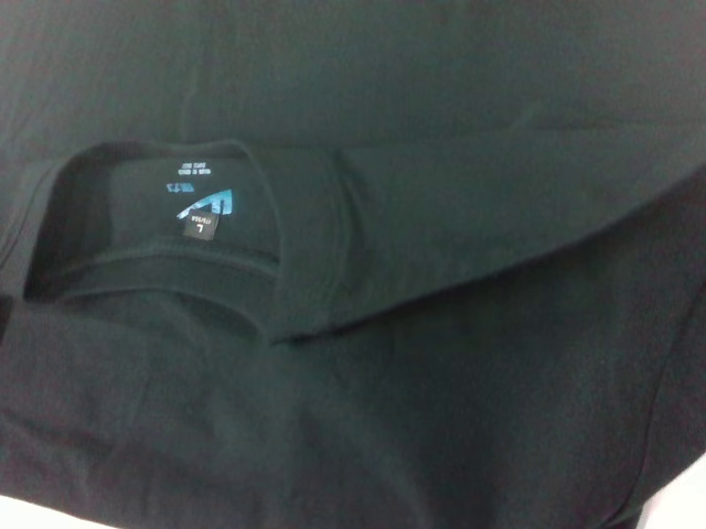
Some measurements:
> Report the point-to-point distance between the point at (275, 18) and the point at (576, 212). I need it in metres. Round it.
~0.20m
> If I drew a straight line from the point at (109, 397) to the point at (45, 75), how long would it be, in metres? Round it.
Just about 0.24m.
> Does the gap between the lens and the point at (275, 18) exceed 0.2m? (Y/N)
Y
